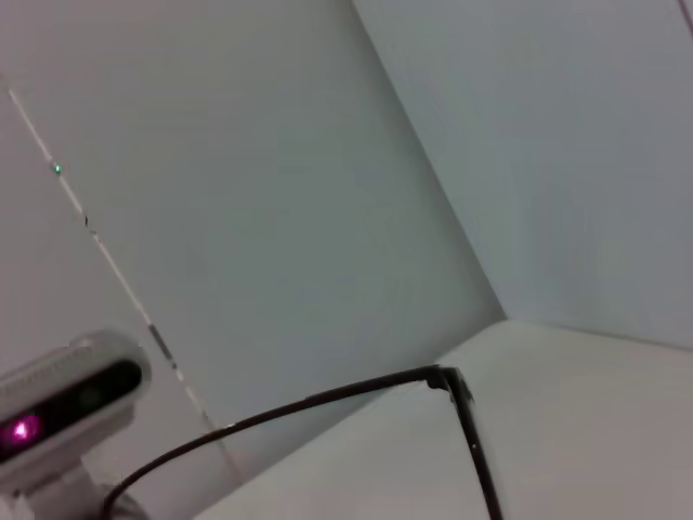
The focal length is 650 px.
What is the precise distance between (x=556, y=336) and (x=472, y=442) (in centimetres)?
20.2

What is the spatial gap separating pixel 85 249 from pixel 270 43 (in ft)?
0.987

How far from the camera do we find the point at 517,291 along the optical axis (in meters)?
0.822

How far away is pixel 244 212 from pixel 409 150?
8.73 inches

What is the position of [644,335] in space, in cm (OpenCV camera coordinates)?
(28.4, 7.2, 64.6)

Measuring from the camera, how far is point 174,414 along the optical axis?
0.720 meters

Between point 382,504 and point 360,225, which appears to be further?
point 360,225

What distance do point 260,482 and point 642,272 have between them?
469 millimetres

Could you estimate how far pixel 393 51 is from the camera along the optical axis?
29.94 inches

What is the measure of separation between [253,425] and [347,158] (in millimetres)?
329

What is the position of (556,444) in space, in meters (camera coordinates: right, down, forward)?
(0.174, 0.157, 0.569)

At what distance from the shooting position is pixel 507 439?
611 mm

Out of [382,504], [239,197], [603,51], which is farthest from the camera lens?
[239,197]

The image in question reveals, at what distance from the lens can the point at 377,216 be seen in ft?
2.621

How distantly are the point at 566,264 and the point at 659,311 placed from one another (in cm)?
11.4

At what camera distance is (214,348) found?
2.403ft

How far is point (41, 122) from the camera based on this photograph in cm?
66.0

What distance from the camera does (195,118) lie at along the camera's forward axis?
0.713 meters

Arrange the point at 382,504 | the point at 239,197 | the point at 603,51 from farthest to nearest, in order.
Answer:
the point at 239,197 > the point at 382,504 > the point at 603,51

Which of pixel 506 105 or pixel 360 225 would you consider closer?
pixel 506 105

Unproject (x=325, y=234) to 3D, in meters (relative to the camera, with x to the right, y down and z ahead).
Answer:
(-0.034, -0.032, 0.775)

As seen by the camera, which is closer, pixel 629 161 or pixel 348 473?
pixel 629 161

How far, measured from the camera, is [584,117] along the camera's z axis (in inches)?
21.53
